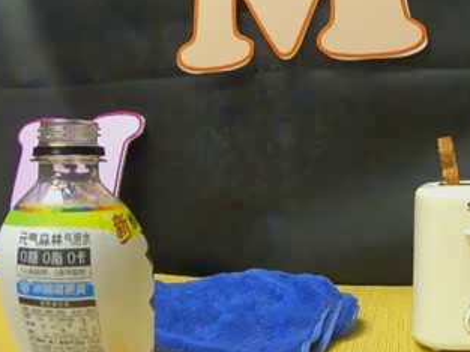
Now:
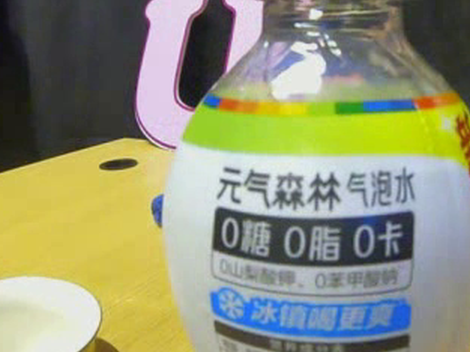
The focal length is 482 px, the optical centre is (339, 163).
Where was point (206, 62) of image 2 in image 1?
hidden
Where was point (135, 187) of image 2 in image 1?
hidden
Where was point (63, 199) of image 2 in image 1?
out of view
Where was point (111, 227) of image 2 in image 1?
out of view
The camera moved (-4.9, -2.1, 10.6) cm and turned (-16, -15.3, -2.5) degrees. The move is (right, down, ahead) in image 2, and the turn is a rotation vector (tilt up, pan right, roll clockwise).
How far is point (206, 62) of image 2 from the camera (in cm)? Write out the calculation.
In image 1: hidden, so can't triangulate
Depth by eye: about 74.0 cm
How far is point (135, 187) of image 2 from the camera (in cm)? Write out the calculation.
In image 1: hidden, so can't triangulate
Depth by eye: about 58.8 cm
